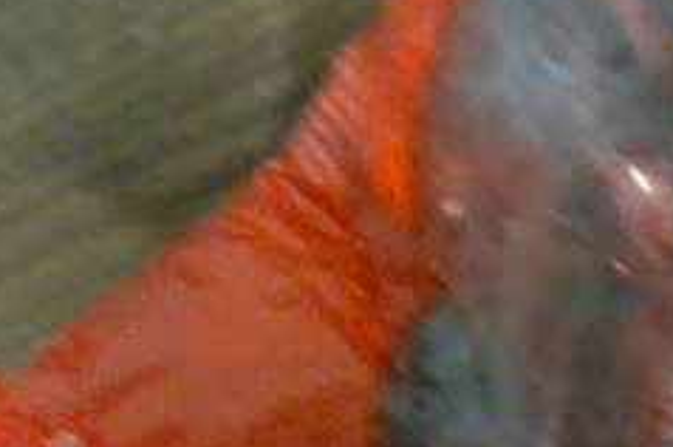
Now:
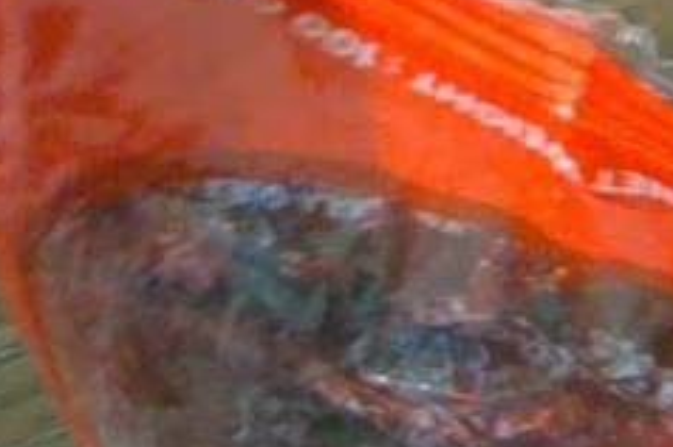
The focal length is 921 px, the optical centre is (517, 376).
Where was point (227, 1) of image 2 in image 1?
out of view
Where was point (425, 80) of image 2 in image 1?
out of view
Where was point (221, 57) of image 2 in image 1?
out of view
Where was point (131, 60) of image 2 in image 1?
out of view
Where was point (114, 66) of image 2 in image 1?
out of view
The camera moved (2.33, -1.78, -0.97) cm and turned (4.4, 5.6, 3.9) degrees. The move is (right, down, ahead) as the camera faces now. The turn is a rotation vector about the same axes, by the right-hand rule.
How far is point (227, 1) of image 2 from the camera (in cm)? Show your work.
Match in image 1: out of view, so can't triangulate
Estimated depth ~ 11.3 cm
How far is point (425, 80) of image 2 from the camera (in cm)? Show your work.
Match in image 1: out of view, so can't triangulate
Estimated depth ~ 10.9 cm
